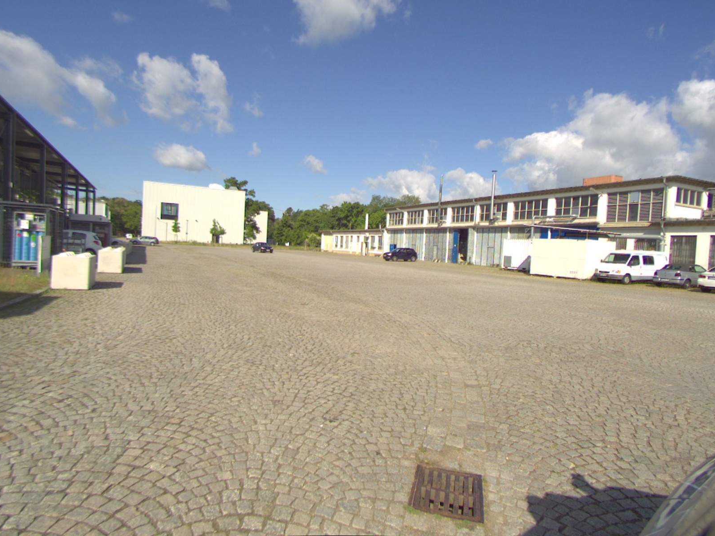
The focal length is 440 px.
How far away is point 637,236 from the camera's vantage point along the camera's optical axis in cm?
3225

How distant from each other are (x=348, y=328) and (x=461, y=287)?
1003cm

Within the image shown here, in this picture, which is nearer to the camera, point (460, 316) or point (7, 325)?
point (7, 325)

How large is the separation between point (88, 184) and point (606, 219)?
170 feet

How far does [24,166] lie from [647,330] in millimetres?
38812

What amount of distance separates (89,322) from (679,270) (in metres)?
29.3

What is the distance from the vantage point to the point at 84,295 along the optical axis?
9804 mm

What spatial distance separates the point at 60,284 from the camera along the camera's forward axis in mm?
10659

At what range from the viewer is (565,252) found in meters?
31.4

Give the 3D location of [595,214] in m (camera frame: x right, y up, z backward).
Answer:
(20.06, 4.40, -38.37)

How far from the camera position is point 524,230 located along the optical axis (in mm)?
45785

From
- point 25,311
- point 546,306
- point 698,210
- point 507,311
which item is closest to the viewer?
point 25,311

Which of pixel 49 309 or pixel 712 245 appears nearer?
pixel 49 309

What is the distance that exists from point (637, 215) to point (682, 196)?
3277mm

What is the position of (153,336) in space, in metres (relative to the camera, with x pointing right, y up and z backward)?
(-2.93, -0.94, -6.28)

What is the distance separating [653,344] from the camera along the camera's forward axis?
24.6 feet

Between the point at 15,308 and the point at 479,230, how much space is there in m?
47.2

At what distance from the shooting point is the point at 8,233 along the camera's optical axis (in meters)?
16.1

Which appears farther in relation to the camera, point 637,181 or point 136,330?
point 637,181

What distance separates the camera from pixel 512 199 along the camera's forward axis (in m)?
45.9

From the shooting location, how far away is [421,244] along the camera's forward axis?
6046 cm

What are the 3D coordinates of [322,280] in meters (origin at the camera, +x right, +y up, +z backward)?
(-1.51, -0.53, -19.03)

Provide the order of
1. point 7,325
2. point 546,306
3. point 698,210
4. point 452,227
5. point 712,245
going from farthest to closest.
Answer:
point 452,227 → point 698,210 → point 712,245 → point 546,306 → point 7,325
